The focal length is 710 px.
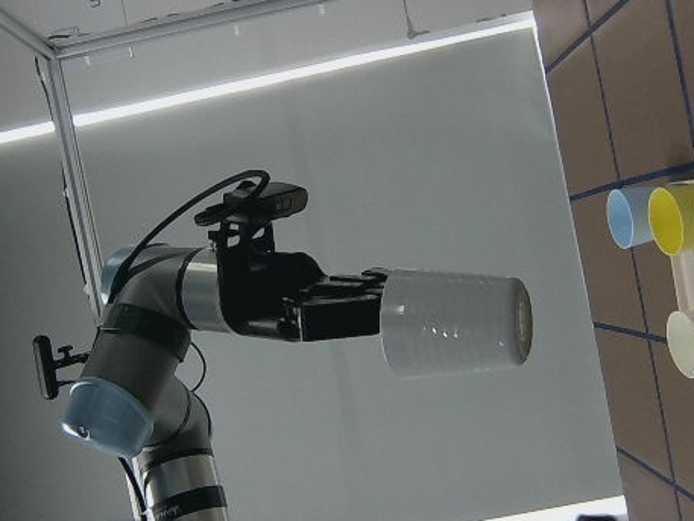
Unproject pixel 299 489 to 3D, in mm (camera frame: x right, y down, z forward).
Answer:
(-174, 849, 2587)

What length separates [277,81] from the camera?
258.5 cm

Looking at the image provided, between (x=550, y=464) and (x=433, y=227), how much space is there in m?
0.957

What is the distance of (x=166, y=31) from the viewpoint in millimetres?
1372

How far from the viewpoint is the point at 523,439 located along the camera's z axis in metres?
2.588

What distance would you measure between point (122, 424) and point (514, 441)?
7.205ft

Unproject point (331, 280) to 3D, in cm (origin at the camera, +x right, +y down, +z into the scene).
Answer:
(-1.3, 1.7, 62.1)

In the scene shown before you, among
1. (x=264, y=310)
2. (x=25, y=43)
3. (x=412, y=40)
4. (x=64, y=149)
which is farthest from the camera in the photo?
(x=412, y=40)

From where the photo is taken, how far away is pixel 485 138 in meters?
2.591

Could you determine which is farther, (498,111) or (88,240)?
(498,111)

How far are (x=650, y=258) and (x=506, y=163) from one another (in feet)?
5.180

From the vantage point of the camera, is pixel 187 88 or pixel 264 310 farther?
pixel 187 88

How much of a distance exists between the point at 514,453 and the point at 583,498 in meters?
0.297

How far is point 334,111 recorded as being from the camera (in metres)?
2.587

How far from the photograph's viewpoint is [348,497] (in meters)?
2.588

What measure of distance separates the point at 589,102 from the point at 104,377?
89.5 centimetres

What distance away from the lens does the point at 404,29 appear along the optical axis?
2.583 metres

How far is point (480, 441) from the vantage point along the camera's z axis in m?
2.587

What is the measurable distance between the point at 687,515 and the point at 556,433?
1.532m

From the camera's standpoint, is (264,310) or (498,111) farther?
(498,111)

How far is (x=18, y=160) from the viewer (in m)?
2.531

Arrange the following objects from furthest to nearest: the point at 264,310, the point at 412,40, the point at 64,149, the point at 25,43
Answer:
1. the point at 412,40
2. the point at 64,149
3. the point at 25,43
4. the point at 264,310

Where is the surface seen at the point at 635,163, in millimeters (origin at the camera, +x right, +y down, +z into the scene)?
(413, -139, 1047)
